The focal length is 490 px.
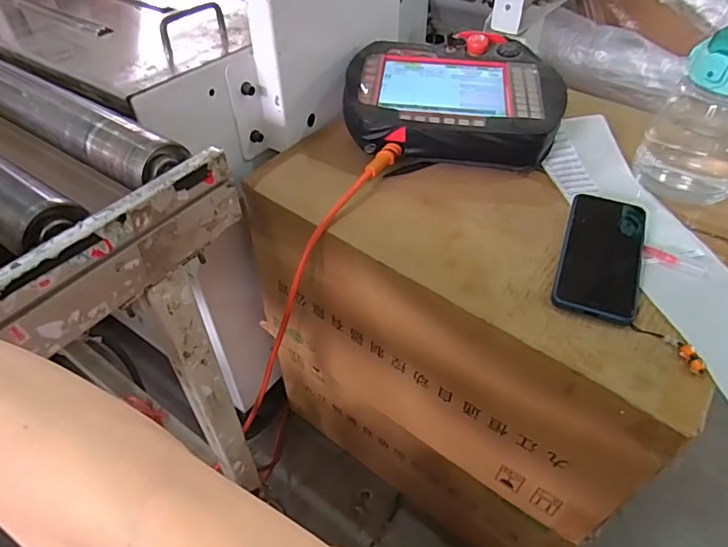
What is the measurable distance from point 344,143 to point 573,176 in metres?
0.309

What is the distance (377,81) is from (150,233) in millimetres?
388

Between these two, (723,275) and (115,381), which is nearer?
(723,275)

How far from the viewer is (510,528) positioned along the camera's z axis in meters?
0.730

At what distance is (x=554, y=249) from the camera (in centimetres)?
53.0

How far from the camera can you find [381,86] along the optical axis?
25.54 inches

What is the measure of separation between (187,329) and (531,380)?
1.125 ft

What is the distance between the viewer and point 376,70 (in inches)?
26.25

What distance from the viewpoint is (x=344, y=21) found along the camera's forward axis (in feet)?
2.159

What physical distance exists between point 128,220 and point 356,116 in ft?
1.085

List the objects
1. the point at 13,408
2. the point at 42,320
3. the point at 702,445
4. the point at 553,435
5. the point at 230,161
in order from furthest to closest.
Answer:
the point at 702,445 → the point at 230,161 → the point at 553,435 → the point at 42,320 → the point at 13,408

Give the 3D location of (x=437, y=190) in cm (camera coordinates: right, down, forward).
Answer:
(9.2, -10.3, 60.7)

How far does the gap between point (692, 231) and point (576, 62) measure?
0.614m

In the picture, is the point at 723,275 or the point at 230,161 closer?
the point at 723,275

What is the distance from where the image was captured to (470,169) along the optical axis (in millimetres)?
632

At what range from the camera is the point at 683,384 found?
423 millimetres

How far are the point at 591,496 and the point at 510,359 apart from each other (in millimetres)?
196

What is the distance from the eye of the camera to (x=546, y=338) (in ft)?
1.504

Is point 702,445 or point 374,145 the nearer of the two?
point 374,145

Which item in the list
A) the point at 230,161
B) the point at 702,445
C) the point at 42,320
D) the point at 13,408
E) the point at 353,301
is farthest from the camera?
the point at 702,445

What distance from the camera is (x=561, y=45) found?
101.9 centimetres

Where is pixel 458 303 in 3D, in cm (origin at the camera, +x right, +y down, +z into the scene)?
(9.4, 3.0, 48.4)

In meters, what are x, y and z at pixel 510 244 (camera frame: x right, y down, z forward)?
(0.163, -0.032, 0.540)
